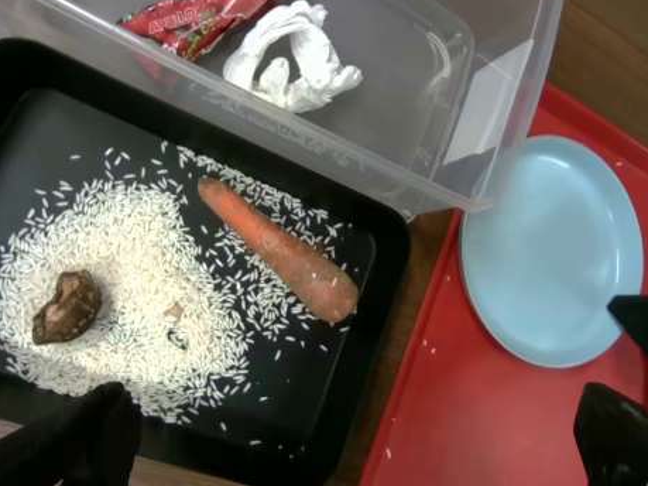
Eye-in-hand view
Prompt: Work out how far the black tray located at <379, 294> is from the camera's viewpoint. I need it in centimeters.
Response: about 32 centimeters

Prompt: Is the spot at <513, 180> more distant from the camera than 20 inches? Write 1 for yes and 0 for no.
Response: 0

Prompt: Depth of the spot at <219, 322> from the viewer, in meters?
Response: about 0.31 meters

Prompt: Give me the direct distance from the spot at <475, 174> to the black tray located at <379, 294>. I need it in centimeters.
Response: about 10 centimeters

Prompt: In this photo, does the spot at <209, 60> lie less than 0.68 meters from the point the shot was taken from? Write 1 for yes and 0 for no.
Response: 1

